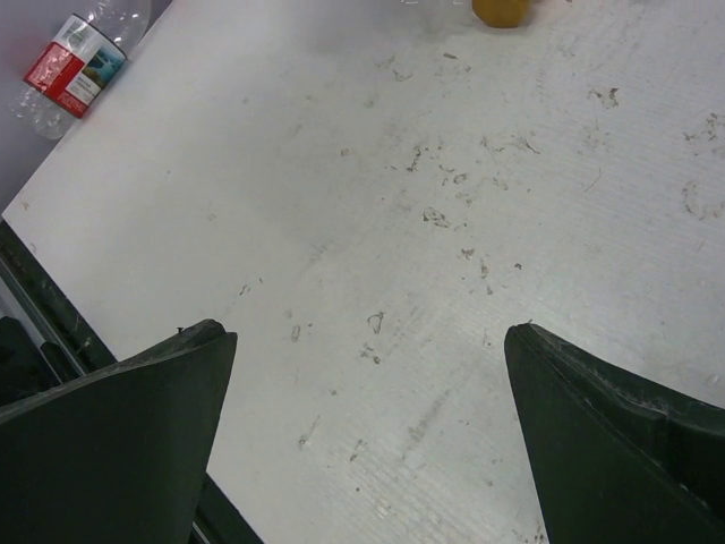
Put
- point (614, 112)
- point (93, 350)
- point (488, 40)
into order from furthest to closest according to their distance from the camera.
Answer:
point (93, 350), point (488, 40), point (614, 112)

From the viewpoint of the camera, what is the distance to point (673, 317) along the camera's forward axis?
247 mm

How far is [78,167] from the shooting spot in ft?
1.753

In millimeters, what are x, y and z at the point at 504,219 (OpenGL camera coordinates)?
(89, 33, -306)

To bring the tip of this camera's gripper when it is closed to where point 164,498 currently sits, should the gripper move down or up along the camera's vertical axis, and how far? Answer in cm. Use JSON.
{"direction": "down", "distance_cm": 2.9}

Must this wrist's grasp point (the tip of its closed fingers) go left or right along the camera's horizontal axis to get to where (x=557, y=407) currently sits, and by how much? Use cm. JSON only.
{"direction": "right", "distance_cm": 4.2}

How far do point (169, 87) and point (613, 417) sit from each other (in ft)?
1.789

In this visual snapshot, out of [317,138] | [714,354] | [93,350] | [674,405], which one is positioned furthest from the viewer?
[93,350]

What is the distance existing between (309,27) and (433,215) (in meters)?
0.250

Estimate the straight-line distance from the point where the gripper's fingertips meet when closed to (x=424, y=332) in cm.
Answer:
15.6

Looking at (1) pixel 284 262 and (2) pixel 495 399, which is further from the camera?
(1) pixel 284 262

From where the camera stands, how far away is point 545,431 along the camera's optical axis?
0.378 ft

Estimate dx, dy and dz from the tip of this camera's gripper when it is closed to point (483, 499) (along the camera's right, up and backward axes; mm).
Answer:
(61, -100, -103)

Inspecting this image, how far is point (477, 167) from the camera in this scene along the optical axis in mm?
328

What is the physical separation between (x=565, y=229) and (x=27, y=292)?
0.500 m

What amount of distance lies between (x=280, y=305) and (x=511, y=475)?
18.8 centimetres

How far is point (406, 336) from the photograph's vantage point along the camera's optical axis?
305mm

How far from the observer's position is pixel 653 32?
31.1 cm

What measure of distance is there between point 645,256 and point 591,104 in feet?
0.361

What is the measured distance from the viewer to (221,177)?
1.415 ft

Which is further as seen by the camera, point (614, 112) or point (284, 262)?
point (284, 262)

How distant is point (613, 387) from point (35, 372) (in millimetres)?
467

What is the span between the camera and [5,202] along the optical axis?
0.597m

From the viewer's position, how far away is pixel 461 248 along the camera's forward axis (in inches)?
12.24

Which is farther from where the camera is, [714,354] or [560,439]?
[714,354]

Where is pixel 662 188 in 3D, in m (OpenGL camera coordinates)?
(0.171, 0.047, -0.273)

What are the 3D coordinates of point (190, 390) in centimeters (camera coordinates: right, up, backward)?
(-4.1, -2.8, -11.8)
